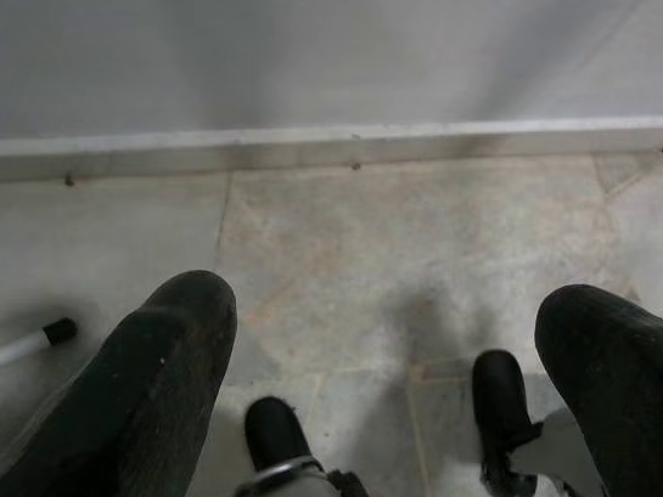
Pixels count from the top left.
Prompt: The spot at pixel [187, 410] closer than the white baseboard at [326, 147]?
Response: yes

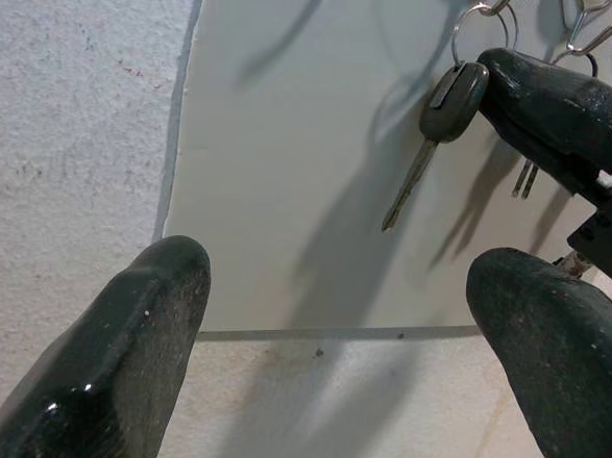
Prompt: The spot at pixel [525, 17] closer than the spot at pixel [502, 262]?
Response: no

